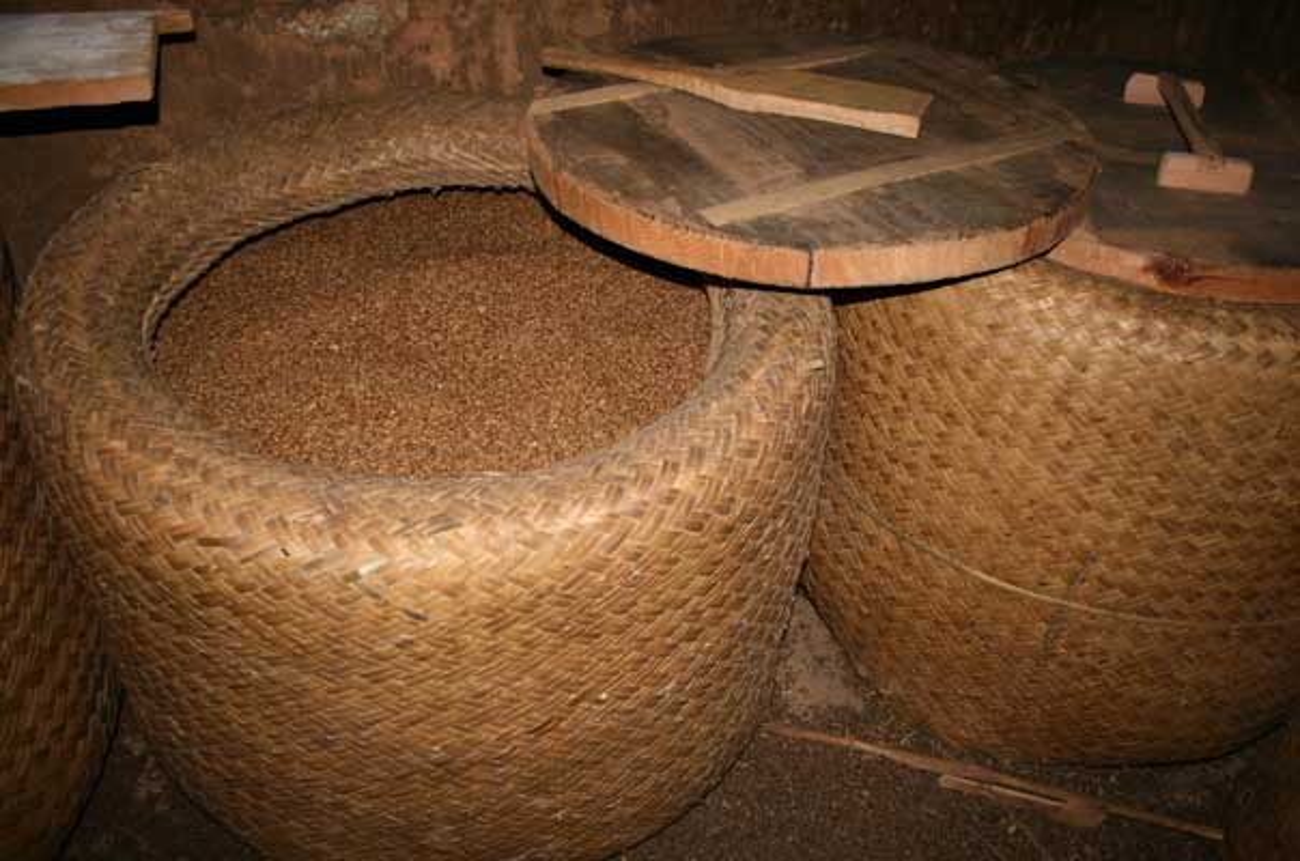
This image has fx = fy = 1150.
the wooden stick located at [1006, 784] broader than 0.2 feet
no
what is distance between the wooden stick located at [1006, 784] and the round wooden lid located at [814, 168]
~3.2 feet
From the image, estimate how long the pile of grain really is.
~2.6 feet
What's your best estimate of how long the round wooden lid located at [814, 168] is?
~2.1 feet
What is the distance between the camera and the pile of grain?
~5.5 feet
